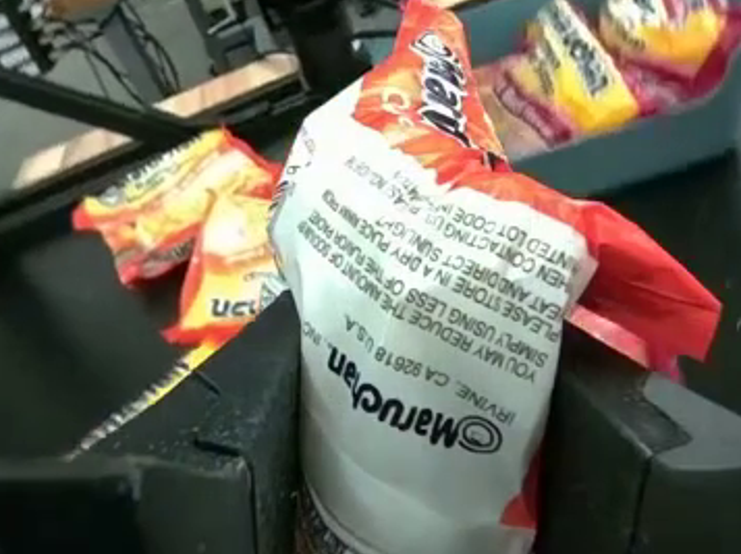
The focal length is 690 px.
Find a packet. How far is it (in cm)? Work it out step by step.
Location: (150, 210)
Endpoints: (108, 245), (261, 158)
Span in pixels = sqrt((261 - 108)^2 + (245 - 158)^2) = 176 px
Physical span: about 12.0 cm
Distance from the camera = focal length * physical span / span in pixels = 690 * 12.0 / 176 = 47.0 cm
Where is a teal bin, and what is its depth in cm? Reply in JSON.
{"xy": [683, 137], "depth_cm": 35.2}
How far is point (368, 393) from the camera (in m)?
0.08
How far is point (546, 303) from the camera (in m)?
0.08
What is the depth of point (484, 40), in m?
0.45
